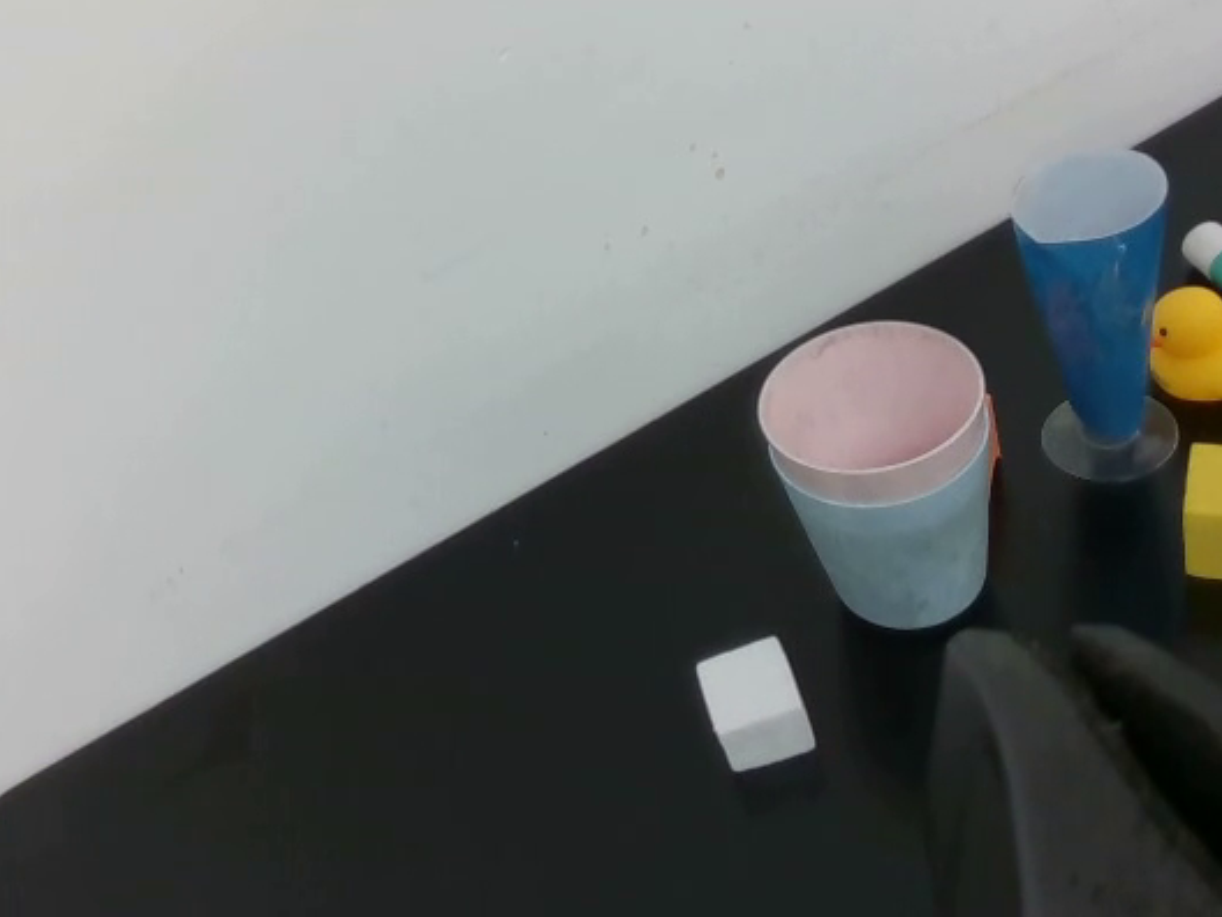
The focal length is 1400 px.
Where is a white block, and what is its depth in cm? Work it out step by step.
Location: (751, 695)
Endpoints: (736, 649), (773, 761)
Span in pixels = sqrt((773 - 736)^2 + (761 - 649)^2) = 118 px
True span ≈ 4.4 cm
Distance from the camera = focal length * true span / span in pixels = 1400 * 4.4 / 118 = 52.2 cm
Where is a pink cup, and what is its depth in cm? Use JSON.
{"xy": [873, 417], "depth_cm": 55.6}
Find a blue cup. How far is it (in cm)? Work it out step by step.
Location: (906, 563)
Endpoints: (815, 550), (987, 523)
Span in pixels = sqrt((987 - 815)^2 + (550 - 523)^2) = 174 px
True span ≈ 6.4 cm
Distance from the camera = focal length * true span / span in pixels = 1400 * 6.4 / 174 = 51.5 cm
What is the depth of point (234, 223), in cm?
57.6
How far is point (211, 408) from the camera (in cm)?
61.7
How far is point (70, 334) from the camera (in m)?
0.572
